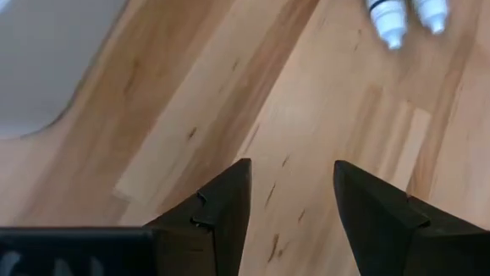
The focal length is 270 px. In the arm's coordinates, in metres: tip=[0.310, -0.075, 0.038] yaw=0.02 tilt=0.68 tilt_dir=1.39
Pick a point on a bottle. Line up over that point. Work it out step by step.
Bottle: at (386, 4)
Where the gripper would land: (283, 183)
Gap right in the picture: about 0.057 m
Gap up in the picture: about 0.098 m
Picture right, in the arm's axes = (cos(yaw), sin(yaw)) = (cos(0.02), sin(0.02)) = (1.000, 0.020)
Picture up, in the arm's axes = (-sin(yaw), cos(yaw)) = (-0.020, 1.000)
Move = gap right * picture right + gap up * picture up = 0.057 * (1.000, 0.020) + 0.098 * (-0.020, 1.000) = (0.055, 0.099) m
Target = tip + move = (0.310, -0.075) + (0.055, 0.099) = (0.365, 0.024) m
Length of the move = sqrt(0.055^2 + 0.099^2) = 0.113 m
Already lined up (within 0.02 m)? 0.113 >= 0.02, so no
